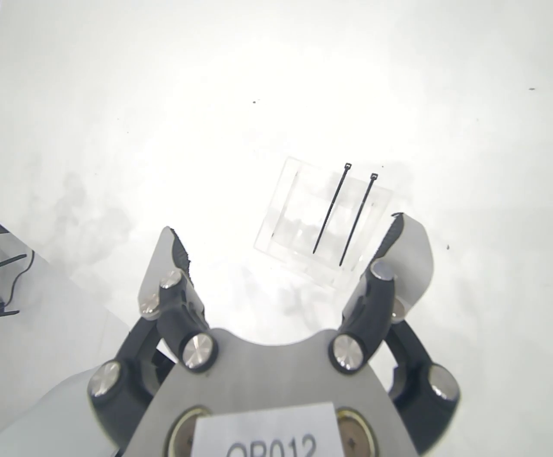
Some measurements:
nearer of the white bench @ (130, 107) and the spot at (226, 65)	The spot at (226, 65).
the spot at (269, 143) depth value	21.8 cm.
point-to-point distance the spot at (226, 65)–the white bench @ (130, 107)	16.1 cm.
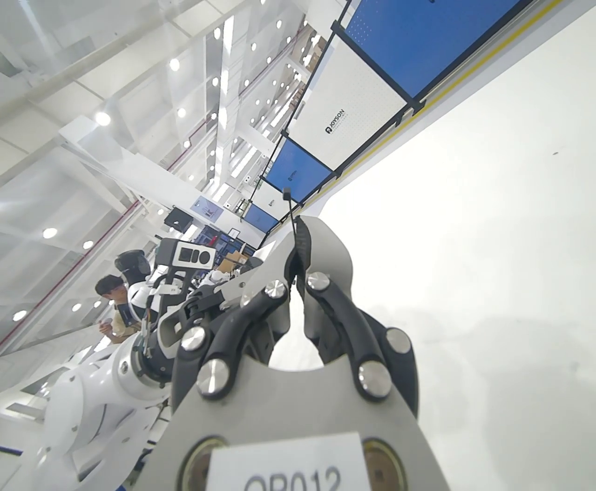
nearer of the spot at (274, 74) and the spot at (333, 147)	The spot at (333, 147).
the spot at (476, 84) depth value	148.0 cm.
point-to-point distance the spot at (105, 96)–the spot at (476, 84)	668.8 cm.
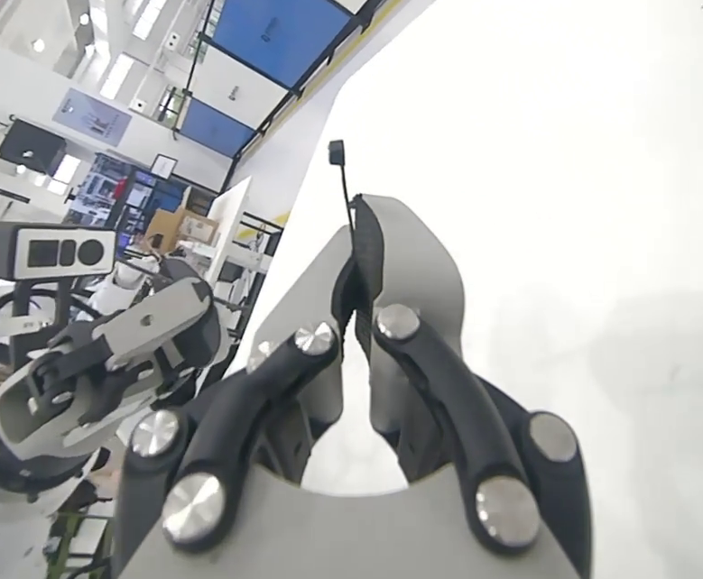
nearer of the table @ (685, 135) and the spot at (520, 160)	The table @ (685, 135).
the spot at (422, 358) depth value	7.8 cm.
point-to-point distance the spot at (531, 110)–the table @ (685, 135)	10.7 cm.
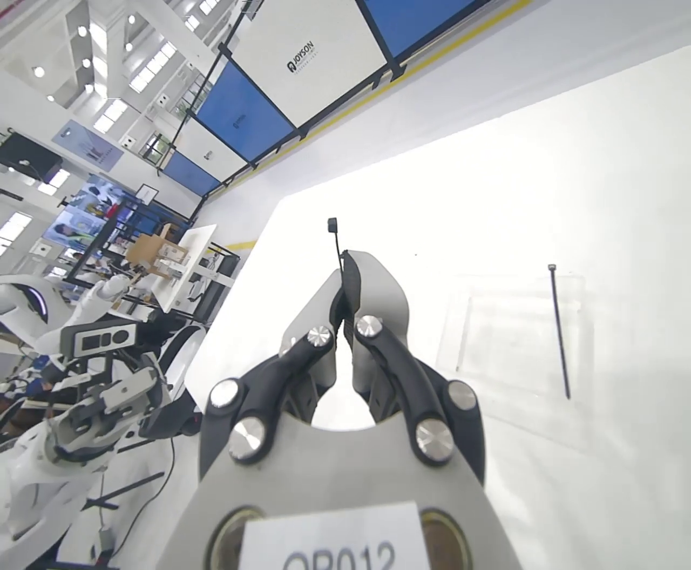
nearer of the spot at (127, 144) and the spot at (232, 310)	The spot at (232, 310).
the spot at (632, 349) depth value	16.9 cm.
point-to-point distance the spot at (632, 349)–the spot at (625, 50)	151.0 cm.
